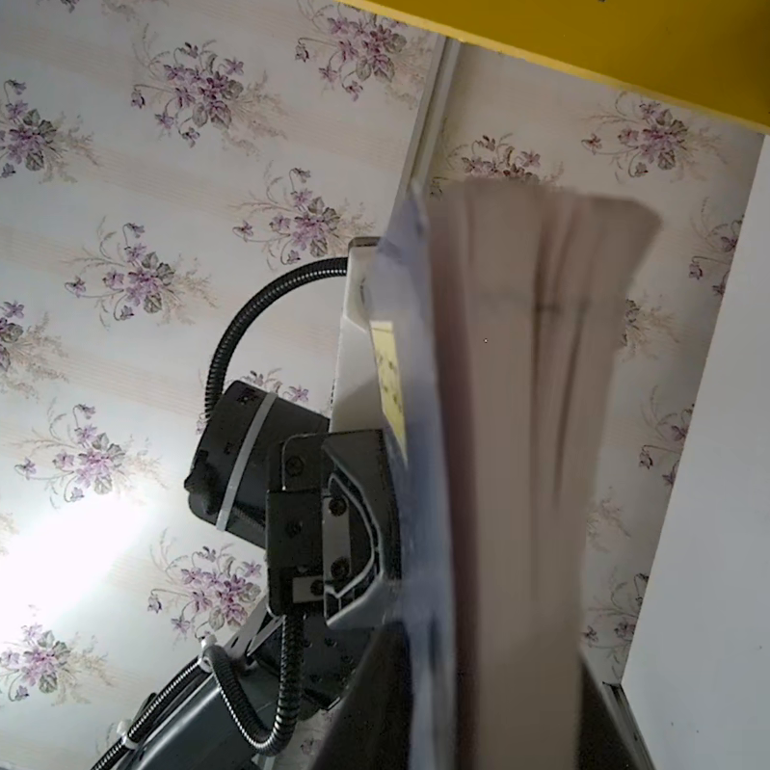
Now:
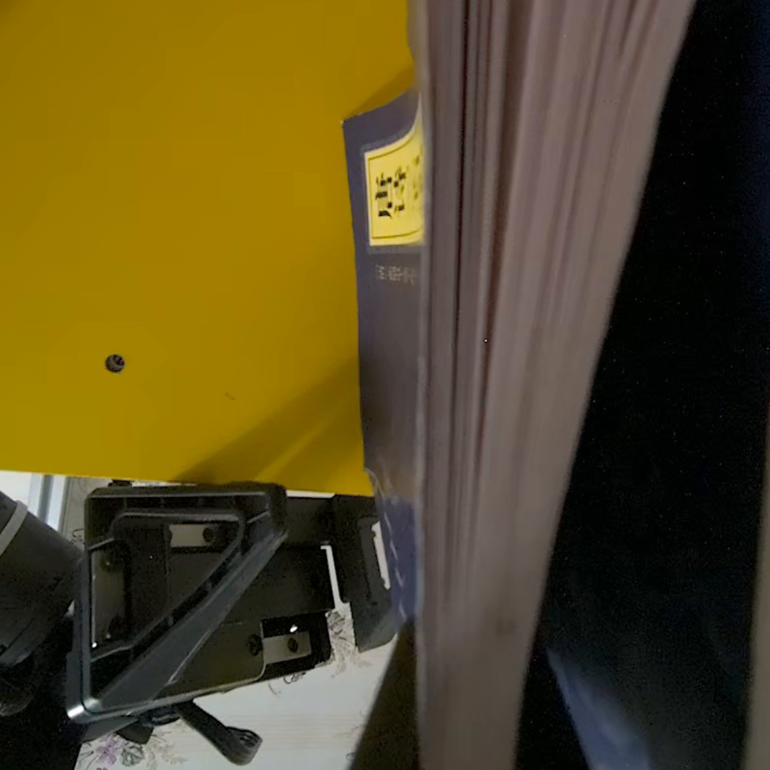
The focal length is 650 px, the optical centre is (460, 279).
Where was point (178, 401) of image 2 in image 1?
[638, 27]
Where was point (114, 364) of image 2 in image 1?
out of view
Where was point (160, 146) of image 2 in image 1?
out of view
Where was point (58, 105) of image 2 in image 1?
out of view
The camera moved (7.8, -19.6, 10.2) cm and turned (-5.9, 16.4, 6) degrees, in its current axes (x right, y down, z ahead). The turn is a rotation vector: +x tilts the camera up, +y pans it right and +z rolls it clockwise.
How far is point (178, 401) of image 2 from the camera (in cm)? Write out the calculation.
Match in image 1: (638, 27)
Lens distortion: small, but non-square pixels can throw off triangulation
Estimated depth ≈ 22.2 cm
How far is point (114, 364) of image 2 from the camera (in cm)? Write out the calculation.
Match in image 1: out of view, so can't triangulate
Estimated depth ≈ 21.7 cm
